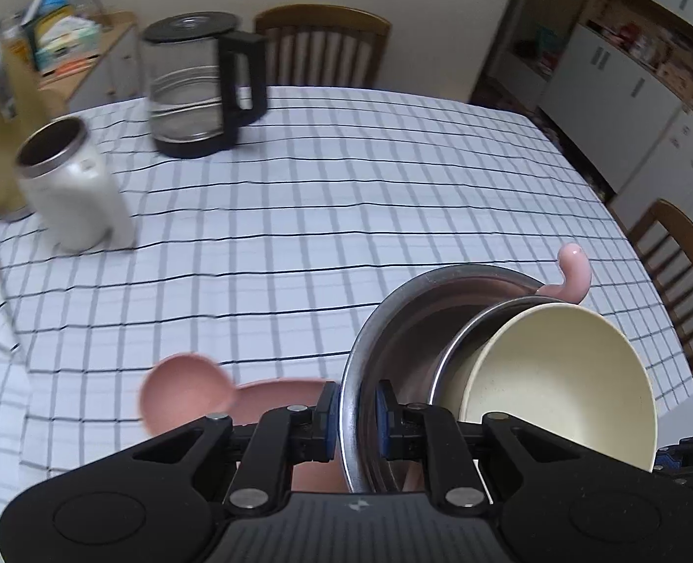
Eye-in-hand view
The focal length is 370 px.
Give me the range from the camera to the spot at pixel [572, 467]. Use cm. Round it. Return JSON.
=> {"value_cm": 6}
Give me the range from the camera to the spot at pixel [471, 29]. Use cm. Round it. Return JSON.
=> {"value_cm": 110}
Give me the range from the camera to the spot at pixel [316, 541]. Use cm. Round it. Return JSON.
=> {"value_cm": 5}
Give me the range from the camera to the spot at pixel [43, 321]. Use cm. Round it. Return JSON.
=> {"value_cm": 29}
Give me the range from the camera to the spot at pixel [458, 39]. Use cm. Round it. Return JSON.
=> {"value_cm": 113}
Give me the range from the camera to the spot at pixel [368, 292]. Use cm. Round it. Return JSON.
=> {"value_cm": 38}
